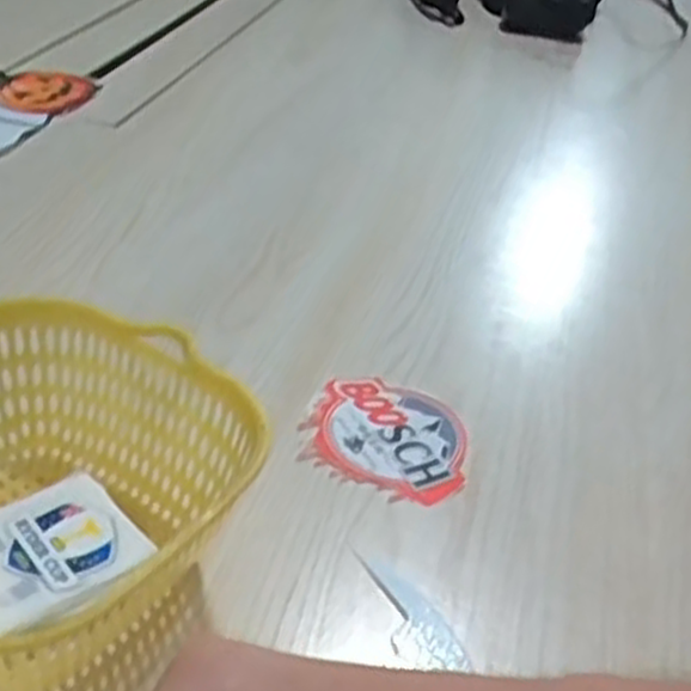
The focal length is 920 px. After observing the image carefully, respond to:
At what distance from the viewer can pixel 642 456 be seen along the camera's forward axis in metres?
0.51

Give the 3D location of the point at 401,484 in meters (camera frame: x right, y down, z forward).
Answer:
(0.028, 0.070, 0.462)

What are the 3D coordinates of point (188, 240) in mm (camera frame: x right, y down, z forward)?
(-109, -72, 634)

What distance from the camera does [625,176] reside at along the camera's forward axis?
2.966 ft

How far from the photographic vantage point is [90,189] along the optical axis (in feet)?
2.26

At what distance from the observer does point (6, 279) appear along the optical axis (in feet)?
1.90

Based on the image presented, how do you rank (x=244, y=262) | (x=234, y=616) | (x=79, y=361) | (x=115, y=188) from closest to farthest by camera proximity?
(x=234, y=616)
(x=79, y=361)
(x=244, y=262)
(x=115, y=188)

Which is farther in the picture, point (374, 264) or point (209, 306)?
point (374, 264)

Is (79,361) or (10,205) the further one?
(10,205)

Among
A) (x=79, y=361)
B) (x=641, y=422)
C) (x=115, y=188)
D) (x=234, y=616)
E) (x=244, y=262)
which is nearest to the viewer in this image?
(x=234, y=616)

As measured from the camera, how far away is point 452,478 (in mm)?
469

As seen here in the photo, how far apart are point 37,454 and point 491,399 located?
249 millimetres

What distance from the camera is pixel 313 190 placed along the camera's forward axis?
2.326 feet

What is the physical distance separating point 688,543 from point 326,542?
18.7cm

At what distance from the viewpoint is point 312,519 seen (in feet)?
1.43

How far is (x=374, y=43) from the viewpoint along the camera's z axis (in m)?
1.04

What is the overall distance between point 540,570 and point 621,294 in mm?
271

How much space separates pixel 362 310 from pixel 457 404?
0.357ft

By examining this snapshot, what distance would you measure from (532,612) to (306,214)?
0.37 metres

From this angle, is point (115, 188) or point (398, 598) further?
point (115, 188)

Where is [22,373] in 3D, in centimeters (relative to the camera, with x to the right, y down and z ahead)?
(-15.6, 1.4, 43.9)

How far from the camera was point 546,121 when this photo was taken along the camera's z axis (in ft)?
3.16

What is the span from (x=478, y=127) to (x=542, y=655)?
25.80 inches
